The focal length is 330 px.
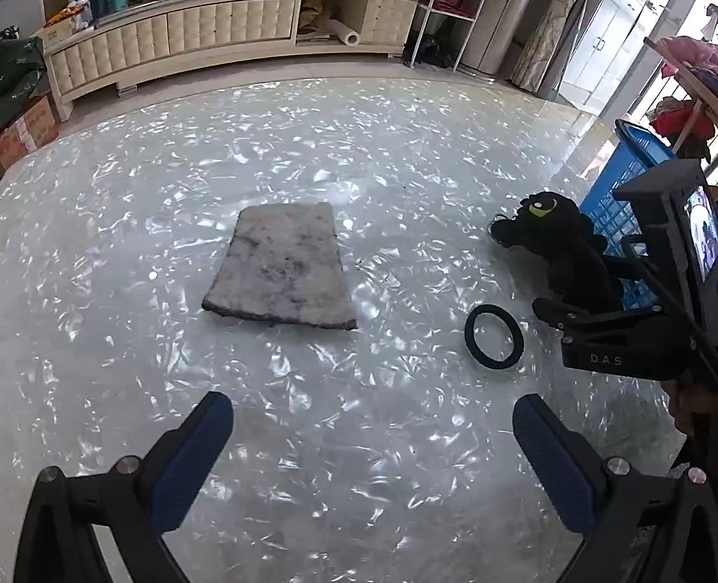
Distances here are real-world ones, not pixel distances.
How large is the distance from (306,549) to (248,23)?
1579 mm

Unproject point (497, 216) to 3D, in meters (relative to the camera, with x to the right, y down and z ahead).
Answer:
(0.130, -0.071, 0.288)

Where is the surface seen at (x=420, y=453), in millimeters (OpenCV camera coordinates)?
(35, 94, 175)

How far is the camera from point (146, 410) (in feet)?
0.51

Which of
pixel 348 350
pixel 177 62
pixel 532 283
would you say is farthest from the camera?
pixel 177 62

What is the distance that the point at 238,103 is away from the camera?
312 mm

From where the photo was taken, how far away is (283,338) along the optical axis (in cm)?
19.6

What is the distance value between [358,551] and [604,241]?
1.029 ft

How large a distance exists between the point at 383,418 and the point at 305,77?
1413 millimetres

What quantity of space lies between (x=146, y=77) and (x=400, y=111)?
131.7 cm

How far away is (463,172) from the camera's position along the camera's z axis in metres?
0.31

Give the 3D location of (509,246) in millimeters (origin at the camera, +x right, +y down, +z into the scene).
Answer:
(128, -39, 261)

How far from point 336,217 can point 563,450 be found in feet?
0.72

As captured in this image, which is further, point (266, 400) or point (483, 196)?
point (483, 196)

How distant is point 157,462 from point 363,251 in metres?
0.20

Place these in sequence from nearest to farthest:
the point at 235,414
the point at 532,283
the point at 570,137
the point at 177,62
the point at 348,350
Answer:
the point at 235,414 < the point at 348,350 < the point at 532,283 < the point at 570,137 < the point at 177,62

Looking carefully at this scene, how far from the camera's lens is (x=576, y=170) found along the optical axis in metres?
0.39

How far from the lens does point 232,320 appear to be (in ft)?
0.64

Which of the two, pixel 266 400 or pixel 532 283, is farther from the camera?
pixel 532 283

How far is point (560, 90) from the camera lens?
1636mm

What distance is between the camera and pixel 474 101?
42.0 centimetres

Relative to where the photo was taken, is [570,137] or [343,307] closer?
[343,307]

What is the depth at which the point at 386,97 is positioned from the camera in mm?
366
